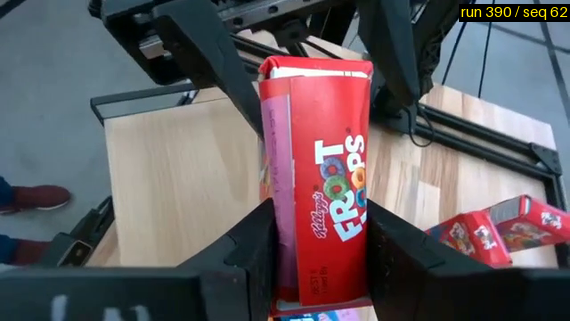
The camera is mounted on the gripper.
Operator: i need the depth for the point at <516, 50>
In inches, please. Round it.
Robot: 93 inches
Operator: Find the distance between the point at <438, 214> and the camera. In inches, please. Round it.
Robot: 20 inches
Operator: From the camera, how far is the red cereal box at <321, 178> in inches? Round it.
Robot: 3 inches
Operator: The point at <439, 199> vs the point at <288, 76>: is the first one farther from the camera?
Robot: Yes
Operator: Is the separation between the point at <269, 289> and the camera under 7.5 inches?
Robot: Yes
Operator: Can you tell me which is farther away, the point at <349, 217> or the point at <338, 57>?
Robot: The point at <338, 57>
